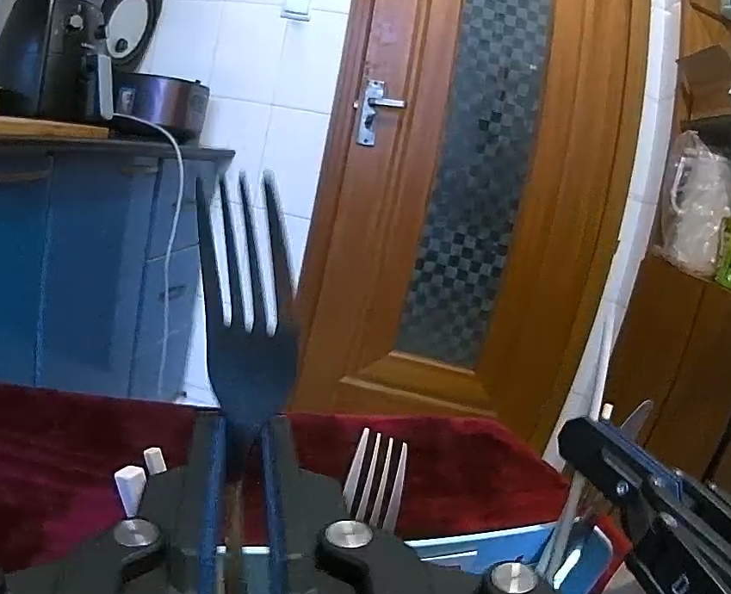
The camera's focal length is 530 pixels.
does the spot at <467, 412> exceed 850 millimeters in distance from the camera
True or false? True
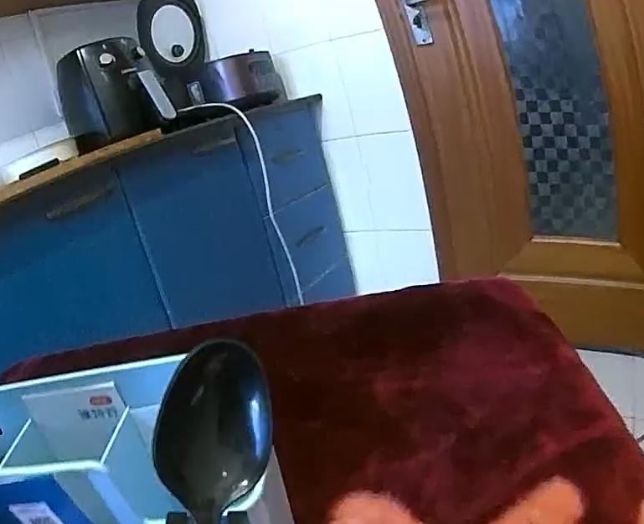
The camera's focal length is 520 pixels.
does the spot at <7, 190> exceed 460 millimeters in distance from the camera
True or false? True
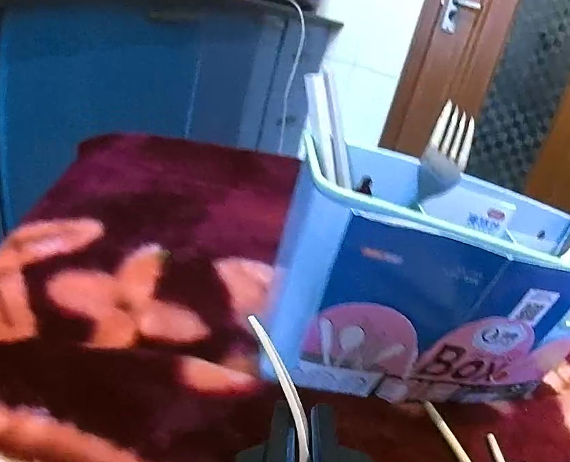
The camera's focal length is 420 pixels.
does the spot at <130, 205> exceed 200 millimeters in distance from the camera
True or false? True
